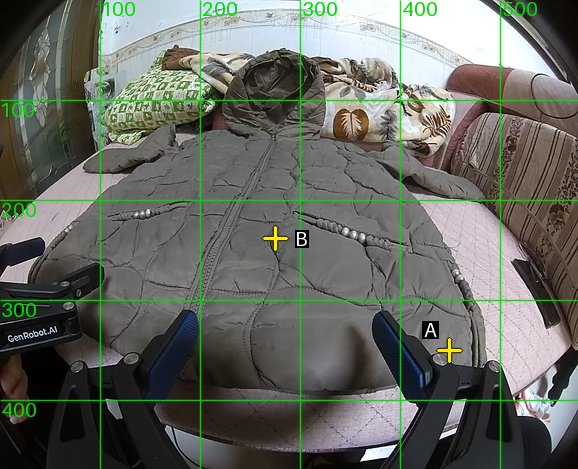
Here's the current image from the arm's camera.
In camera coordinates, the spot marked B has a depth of 21 cm.
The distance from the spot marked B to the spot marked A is 18 cm.
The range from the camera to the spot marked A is 12 cm.
